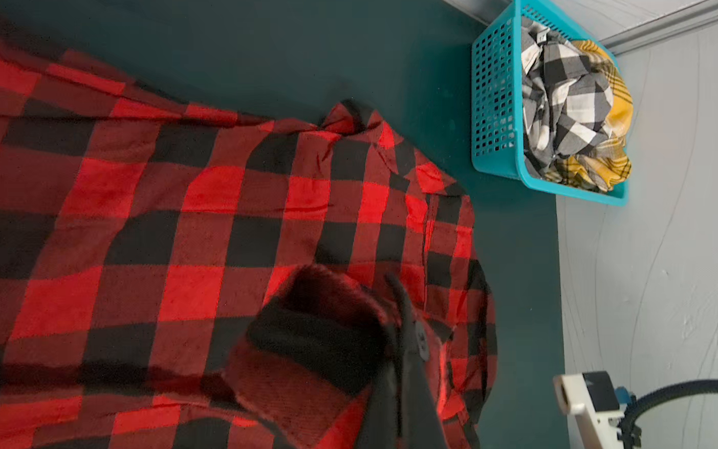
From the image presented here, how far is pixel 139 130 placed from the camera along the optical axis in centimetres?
27.8

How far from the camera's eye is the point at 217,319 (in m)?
0.305

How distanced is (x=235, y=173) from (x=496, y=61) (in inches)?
13.92

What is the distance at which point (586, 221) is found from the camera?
0.591m

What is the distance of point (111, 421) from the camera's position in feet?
0.889

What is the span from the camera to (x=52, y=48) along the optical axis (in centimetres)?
25.5

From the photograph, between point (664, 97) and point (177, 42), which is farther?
point (664, 97)

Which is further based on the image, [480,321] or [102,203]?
[480,321]

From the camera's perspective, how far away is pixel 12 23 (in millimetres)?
245

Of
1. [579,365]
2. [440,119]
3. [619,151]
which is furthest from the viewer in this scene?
[579,365]

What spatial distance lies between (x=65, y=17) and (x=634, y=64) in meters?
0.739

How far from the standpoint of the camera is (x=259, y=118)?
1.050 feet

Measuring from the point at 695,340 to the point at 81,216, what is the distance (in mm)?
738

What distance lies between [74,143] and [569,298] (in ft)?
2.365

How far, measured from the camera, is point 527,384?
1.810ft

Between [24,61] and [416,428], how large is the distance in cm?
32.2

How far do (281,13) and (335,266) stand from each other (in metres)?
0.244

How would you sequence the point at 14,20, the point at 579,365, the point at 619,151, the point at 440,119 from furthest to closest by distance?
the point at 579,365
the point at 619,151
the point at 440,119
the point at 14,20

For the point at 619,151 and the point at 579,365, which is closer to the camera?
the point at 619,151

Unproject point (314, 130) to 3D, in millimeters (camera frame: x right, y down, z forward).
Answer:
(-41, -86, 332)

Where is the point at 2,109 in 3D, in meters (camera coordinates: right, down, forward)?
(-0.230, -0.072, 0.245)

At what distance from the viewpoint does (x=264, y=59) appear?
33.1 cm

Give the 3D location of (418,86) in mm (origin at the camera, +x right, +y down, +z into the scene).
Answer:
(81, -171, 434)
